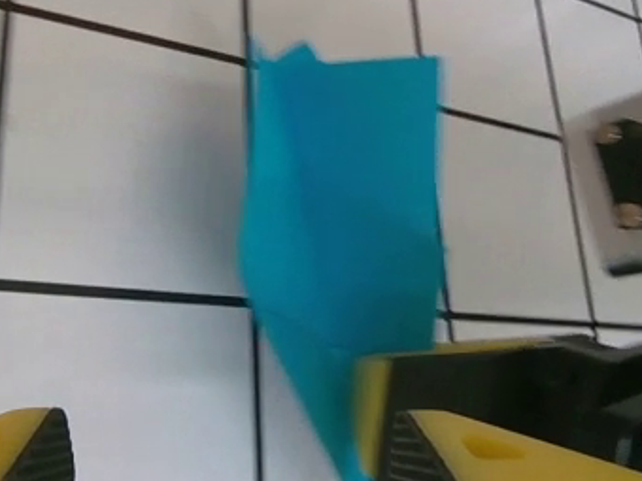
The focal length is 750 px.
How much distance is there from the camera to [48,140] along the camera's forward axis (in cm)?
24.8

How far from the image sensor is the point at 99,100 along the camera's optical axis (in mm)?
262

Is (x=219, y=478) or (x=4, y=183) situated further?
(x=219, y=478)

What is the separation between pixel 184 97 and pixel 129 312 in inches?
3.44

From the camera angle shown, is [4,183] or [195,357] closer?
[4,183]

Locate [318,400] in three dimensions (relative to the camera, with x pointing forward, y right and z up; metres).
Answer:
(0.237, -0.001, -0.049)

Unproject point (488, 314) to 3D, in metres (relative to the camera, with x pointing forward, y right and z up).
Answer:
(0.358, 0.075, -0.033)

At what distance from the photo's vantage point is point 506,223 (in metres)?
0.380

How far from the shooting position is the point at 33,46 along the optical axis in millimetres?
251

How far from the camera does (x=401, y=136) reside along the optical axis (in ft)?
0.806

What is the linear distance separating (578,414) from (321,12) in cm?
22.0

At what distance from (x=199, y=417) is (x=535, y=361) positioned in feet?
0.393

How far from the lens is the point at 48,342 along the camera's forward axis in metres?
0.234

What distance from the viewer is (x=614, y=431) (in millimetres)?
166

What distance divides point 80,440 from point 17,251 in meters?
0.063

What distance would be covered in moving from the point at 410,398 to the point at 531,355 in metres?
0.035

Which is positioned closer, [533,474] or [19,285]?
[533,474]

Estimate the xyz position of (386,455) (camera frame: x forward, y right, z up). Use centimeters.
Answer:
(21.5, 1.7, -5.9)

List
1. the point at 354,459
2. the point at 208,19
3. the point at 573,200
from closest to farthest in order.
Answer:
the point at 354,459 → the point at 208,19 → the point at 573,200

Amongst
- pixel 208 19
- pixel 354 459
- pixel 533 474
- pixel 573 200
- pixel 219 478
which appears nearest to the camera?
pixel 533 474

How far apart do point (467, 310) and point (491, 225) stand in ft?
0.157

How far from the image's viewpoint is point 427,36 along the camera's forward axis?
0.378m

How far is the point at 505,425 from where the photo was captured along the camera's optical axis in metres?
0.195
